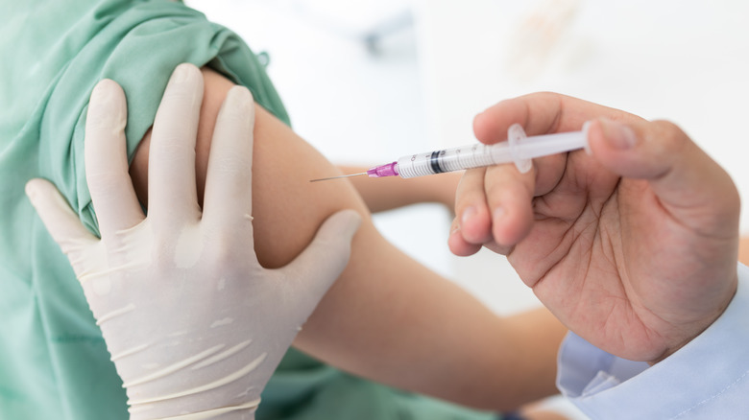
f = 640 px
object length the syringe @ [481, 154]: 0.096 m
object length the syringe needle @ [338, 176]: 0.026 m
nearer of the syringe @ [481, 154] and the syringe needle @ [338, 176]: the syringe
